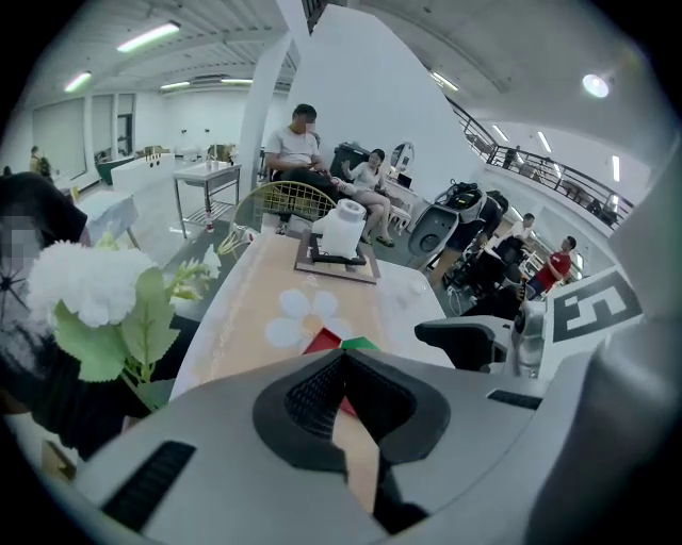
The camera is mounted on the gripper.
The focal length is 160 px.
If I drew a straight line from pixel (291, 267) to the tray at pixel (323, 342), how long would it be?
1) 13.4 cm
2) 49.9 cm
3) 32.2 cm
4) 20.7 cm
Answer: 4)
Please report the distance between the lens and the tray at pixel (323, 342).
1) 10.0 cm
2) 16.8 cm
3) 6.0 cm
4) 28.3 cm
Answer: 4)
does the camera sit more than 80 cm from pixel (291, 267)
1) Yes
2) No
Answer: 2)
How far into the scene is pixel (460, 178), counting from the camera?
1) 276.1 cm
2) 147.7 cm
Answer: 1)
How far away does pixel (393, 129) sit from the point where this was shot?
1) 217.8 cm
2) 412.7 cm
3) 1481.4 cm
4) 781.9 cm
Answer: 1)
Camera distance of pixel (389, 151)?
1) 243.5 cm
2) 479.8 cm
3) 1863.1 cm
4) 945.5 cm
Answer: 1)
